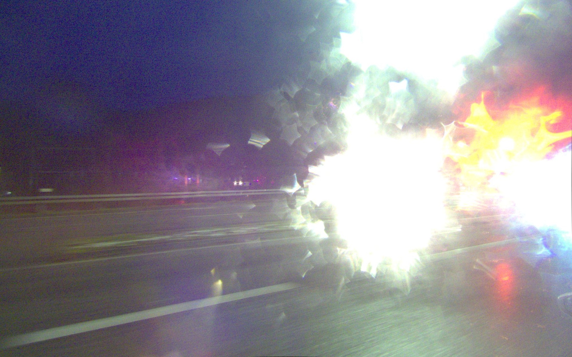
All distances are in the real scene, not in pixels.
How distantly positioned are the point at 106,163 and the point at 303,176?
150 ft

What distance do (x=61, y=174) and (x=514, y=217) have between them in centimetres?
2268

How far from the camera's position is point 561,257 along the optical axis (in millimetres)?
5682

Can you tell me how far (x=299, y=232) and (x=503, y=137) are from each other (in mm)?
14162

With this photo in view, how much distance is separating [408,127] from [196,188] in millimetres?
14141

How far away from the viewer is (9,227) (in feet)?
27.9

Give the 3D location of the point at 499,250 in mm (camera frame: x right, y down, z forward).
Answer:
(4517, 1425, 6271)

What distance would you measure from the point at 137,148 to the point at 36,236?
5716cm

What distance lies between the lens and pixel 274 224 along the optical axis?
8.14 metres

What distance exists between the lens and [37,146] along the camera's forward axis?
54616 millimetres

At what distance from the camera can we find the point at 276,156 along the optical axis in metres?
25.3

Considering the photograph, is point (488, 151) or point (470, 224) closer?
point (470, 224)

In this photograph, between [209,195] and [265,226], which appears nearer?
[265,226]

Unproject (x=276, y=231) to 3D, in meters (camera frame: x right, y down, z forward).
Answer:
(-0.31, 1.29, 7.80)

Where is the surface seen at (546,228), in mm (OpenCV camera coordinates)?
(7670, 1381, 8708)

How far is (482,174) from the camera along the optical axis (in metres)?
43.8

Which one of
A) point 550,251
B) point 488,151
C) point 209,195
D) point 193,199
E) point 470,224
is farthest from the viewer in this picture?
point 488,151

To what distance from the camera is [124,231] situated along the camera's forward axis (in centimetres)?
811

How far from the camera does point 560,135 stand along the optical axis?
30.7 metres

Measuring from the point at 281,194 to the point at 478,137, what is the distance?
36781mm

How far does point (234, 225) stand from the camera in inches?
324

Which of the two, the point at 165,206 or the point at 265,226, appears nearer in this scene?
the point at 265,226

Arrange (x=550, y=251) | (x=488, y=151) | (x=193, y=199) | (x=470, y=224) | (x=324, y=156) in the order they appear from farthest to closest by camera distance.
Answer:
1. (x=488, y=151)
2. (x=324, y=156)
3. (x=193, y=199)
4. (x=470, y=224)
5. (x=550, y=251)
